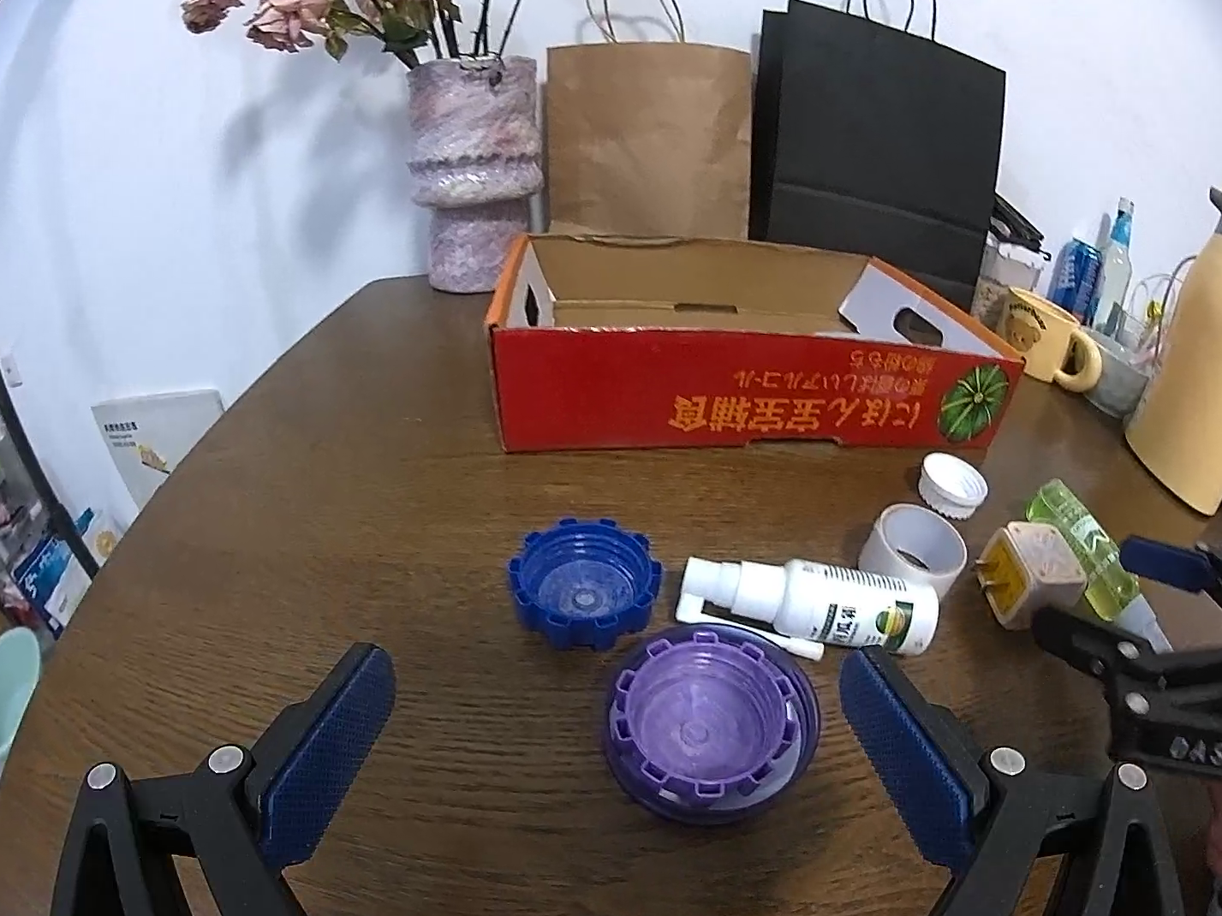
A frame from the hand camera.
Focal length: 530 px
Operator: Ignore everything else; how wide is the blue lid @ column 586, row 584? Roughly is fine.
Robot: ~2 inches.
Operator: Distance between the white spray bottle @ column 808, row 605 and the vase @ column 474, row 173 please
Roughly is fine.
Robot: ~17 inches.
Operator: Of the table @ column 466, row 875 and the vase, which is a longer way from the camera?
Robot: The vase.
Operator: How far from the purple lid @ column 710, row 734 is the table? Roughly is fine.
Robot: ~3 inches.
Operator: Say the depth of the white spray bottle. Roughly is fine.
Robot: ~7 inches.
